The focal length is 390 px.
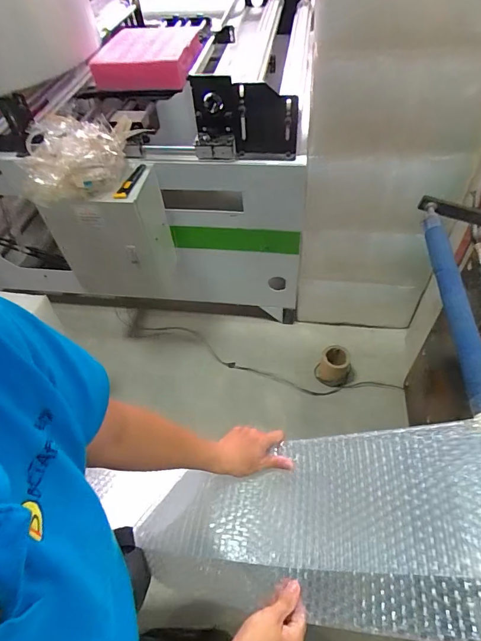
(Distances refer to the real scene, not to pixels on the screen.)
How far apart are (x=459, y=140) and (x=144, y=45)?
97.7cm

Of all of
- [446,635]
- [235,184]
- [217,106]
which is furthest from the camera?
[235,184]

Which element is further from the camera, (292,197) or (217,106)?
(292,197)

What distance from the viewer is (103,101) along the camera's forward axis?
129.4 cm

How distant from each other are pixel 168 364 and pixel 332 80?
1.17 m

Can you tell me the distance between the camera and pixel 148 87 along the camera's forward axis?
50.79 inches

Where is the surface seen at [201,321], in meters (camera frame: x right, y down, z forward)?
(-0.172, 0.006, 1.692)

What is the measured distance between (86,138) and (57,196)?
0.17m

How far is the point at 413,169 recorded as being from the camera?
110.1 centimetres

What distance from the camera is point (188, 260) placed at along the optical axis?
148.1cm

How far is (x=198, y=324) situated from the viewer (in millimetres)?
1677

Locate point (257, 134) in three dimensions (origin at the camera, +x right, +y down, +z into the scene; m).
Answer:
(0.051, -0.544, 1.134)

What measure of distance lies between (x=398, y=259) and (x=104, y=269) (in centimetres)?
102.1

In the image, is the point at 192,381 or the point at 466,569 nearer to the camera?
the point at 466,569

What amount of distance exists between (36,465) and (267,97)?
106.0 cm

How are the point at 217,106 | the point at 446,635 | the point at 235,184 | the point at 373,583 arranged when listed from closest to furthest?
the point at 446,635 < the point at 373,583 < the point at 217,106 < the point at 235,184

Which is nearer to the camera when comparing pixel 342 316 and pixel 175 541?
pixel 175 541

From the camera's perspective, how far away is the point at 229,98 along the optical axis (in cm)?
105.2

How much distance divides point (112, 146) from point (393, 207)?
852 millimetres

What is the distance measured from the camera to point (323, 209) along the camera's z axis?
131.7cm

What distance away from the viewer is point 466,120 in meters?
0.98

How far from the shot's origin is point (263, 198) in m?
1.24

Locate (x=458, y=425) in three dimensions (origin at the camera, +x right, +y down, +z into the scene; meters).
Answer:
(0.278, 0.134, 0.497)
